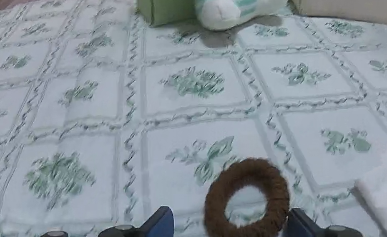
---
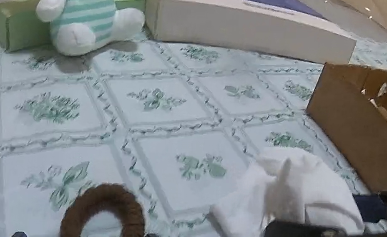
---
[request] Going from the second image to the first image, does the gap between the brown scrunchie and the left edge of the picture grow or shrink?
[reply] Grow
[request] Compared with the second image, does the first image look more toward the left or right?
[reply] Left
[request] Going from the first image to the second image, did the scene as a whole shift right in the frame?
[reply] No
